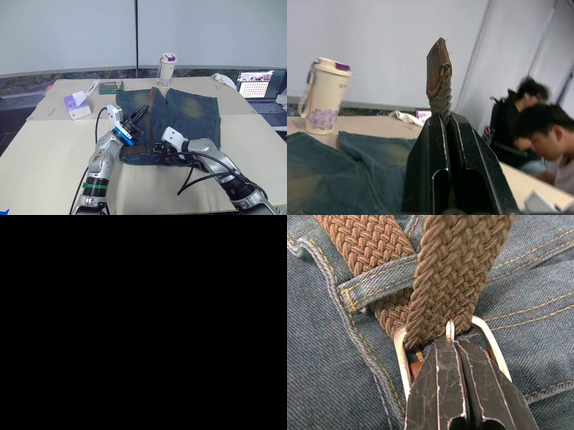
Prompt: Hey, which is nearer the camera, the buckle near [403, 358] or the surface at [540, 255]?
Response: The buckle near [403, 358].

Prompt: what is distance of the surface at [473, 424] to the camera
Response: 6.2cm.

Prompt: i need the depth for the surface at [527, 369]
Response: 10.9cm.

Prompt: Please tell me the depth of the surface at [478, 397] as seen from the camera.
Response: 6.4cm.

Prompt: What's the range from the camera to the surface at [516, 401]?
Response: 6.4cm.

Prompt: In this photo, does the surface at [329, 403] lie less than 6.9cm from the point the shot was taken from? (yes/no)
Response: No.

